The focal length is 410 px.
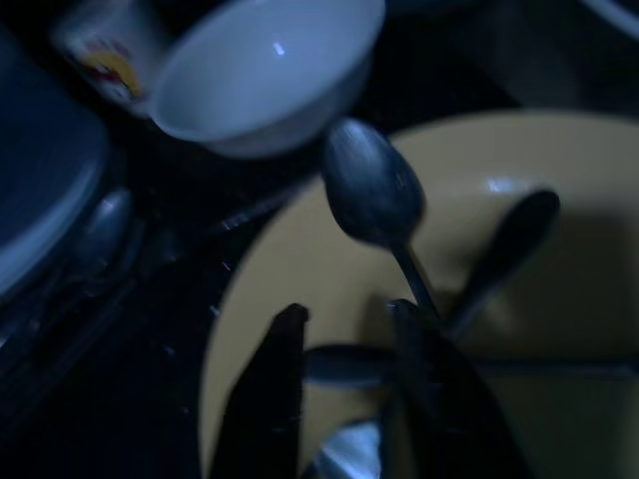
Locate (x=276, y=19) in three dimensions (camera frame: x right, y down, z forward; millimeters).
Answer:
(-34, -157, 290)

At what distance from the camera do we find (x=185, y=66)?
28.4cm

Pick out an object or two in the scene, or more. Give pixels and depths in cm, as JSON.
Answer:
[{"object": "spoon bowl", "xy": [372, 195], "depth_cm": 14.7}]

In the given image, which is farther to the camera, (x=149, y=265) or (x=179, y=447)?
(x=149, y=265)

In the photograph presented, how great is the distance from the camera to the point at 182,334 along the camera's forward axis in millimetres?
209

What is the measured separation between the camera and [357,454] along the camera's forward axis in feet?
0.457

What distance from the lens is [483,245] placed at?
0.552 feet

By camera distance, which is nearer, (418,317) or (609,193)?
(418,317)

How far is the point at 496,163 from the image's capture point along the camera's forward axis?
175mm

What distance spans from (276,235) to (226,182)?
0.083 m

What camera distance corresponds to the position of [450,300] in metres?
0.162

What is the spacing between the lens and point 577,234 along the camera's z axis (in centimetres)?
15.5

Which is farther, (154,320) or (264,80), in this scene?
(264,80)

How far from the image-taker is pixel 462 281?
6.48 inches

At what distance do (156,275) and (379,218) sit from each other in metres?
0.151

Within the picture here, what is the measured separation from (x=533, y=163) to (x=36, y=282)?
0.971 ft

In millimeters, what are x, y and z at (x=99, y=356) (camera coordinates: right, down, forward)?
(-123, 66, 221)

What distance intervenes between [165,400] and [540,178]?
19.7cm
